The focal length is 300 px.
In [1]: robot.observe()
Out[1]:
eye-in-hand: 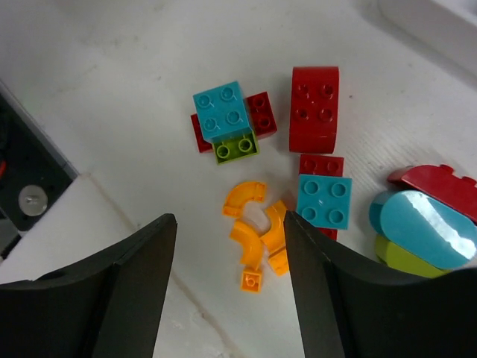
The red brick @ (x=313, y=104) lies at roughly 0.198 m from the camera.
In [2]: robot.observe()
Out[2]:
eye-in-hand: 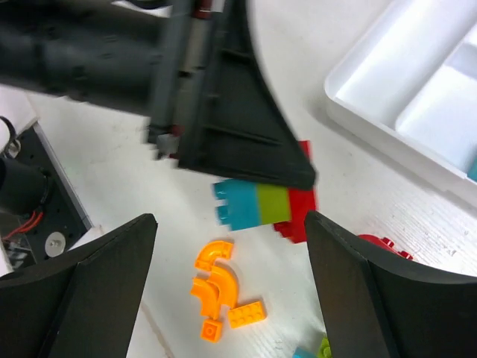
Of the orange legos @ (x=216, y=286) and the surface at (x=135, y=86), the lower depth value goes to the surface at (x=135, y=86).
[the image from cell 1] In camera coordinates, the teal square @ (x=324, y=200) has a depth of 0.178 m.
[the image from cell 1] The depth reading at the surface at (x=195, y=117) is 0.243 m.
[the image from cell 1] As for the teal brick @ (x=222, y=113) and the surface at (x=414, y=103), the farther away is the surface at (x=414, y=103).
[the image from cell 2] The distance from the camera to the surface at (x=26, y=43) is 0.137 m.
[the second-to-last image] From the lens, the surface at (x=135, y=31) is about 0.264 m away.
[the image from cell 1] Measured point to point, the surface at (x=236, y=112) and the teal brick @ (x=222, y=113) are 0.011 m apart.
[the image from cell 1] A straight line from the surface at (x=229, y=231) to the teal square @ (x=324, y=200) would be 0.096 m long.
